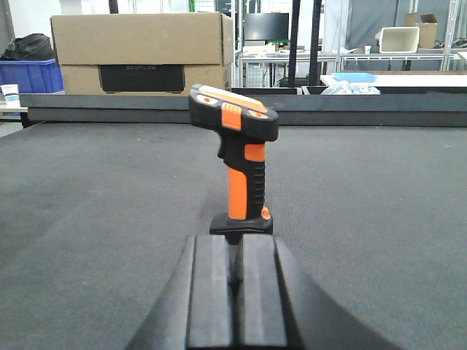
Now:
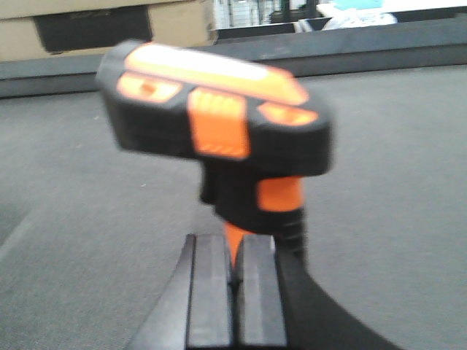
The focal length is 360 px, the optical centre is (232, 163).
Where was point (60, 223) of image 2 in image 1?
[123, 190]
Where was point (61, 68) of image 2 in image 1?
[113, 104]
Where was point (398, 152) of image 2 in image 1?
[344, 173]
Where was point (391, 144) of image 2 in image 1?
[341, 168]
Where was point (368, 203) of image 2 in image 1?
[315, 195]
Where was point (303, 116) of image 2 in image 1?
[265, 116]
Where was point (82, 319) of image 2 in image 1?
[143, 228]
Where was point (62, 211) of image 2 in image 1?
[123, 185]
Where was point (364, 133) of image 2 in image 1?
[325, 161]
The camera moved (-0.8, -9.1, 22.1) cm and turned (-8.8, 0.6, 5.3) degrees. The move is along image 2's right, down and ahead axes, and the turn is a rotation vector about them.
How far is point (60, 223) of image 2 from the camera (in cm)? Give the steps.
Match in image 1: (123, 190)
Lens distortion: small
With the camera's turn undone = (123, 190) rotated by (8.8, -0.6, -5.3) degrees = (119, 145)
Disparity in y = 145 - 223 = -78 px
Pixels from centre = 145 - 163 = -18 px
Depth = (focal length * move down - pixels from centre * move ahead) / disparity = (360 * (-9.1) - (-18) * 22.1) / (-78) = (-3276 - (-397.8)) / (-78) = -2878.2 / (-78) = 36.9 cm
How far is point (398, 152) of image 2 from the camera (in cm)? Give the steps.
Match in image 1: (344, 173)
Lens distortion: small
With the camera's turn undone = (344, 173) rotated by (8.8, -0.6, -5.3) degrees = (339, 107)
Disparity in x = 339 - 398 = -59 px
Pixels from centre = 339 - 232 = 107 px
Depth = (focal length * move right - pixels from centre * move ahead) / disparity = (360 * (-0.8) - 107 * 22.1) / (-59) = (-288 - 2364.7) / (-59) = -2652.7 / (-59) = 45.0 cm
